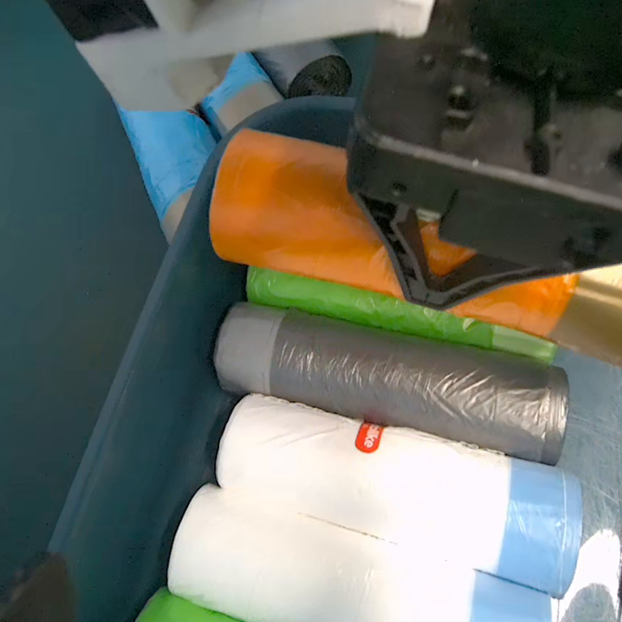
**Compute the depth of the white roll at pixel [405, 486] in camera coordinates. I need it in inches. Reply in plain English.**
The distance between the lens and the white roll at pixel [405, 486] is 8.4 in.

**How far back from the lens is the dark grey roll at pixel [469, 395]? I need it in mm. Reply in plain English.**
From where the picture was taken, the dark grey roll at pixel [469, 395] is about 227 mm away.

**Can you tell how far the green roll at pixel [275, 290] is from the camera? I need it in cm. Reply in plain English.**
The green roll at pixel [275, 290] is at a depth of 26.5 cm.

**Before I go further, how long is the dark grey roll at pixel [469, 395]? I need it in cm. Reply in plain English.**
The longest visible dimension of the dark grey roll at pixel [469, 395] is 15.4 cm.

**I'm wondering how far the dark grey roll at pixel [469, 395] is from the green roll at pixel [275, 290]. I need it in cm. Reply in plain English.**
The dark grey roll at pixel [469, 395] lies at a distance from the green roll at pixel [275, 290] of about 10.1 cm.

